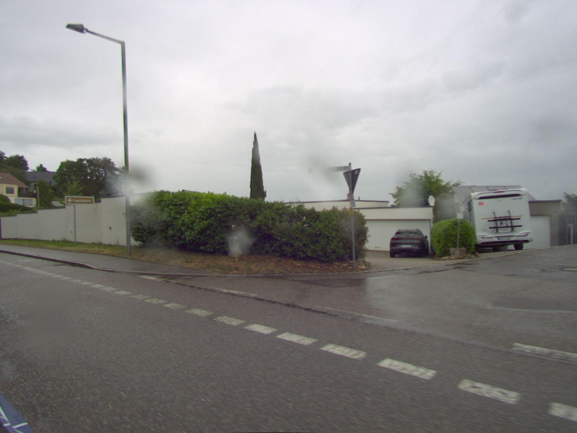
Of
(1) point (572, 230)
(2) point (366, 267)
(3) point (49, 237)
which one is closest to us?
(2) point (366, 267)

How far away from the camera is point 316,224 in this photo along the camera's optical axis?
1062 cm

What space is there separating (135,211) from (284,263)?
26.4 ft

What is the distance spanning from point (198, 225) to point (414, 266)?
22.9 feet

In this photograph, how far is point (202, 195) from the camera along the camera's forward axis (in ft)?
42.7

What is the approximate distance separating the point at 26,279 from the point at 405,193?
91.7ft

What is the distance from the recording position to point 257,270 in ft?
33.2

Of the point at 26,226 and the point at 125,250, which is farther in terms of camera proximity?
the point at 26,226

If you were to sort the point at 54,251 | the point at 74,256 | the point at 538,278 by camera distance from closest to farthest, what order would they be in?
the point at 538,278 < the point at 74,256 < the point at 54,251

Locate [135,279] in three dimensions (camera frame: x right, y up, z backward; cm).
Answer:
(-644, -259, -1494)

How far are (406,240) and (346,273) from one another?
31.8 ft

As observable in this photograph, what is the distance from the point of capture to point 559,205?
22014mm

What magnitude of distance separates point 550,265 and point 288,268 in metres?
7.64

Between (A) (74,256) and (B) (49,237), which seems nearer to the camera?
(A) (74,256)

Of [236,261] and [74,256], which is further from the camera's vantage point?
[74,256]

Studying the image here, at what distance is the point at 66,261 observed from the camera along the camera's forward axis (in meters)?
14.0

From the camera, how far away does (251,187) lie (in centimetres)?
3081

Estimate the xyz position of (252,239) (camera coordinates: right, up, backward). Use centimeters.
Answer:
(-117, -71, -1151)

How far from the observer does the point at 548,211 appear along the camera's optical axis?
22.2 m

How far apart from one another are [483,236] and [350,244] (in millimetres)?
9338

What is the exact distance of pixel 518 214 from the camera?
16.8 m

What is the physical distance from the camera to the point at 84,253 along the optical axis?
1610 centimetres

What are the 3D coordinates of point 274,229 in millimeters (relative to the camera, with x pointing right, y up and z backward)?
(-415, -373, -10750)
